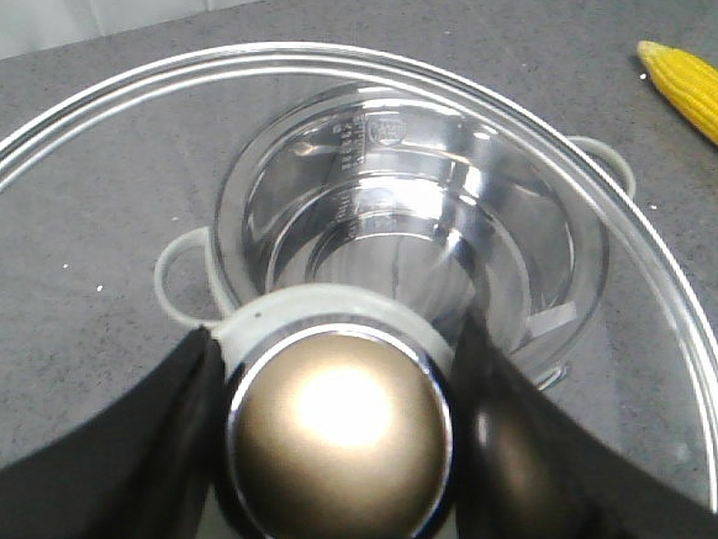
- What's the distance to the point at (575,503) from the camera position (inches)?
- 2.9 inches
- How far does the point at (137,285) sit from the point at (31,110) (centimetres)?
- 23.9 centimetres
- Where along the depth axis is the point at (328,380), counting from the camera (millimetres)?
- 108 millimetres
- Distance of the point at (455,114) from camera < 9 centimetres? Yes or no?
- no
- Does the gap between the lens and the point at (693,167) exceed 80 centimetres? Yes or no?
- no
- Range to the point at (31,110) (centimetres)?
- 58.4 centimetres
